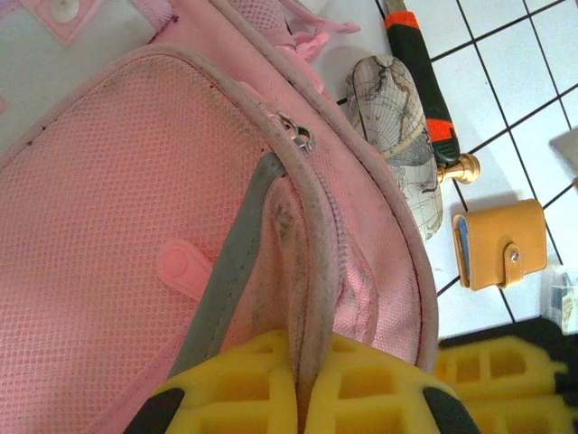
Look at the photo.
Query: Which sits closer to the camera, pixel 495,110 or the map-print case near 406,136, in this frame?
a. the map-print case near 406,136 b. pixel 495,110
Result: a.
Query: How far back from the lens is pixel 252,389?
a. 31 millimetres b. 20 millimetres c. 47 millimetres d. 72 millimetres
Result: d.
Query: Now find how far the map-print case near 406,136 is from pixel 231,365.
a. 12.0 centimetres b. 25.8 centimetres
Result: b.
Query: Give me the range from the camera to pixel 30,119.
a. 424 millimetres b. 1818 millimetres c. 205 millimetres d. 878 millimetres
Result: c.
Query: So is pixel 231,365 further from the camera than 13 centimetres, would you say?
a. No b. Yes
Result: a.
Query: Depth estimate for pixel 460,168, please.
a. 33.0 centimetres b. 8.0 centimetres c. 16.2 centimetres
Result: a.
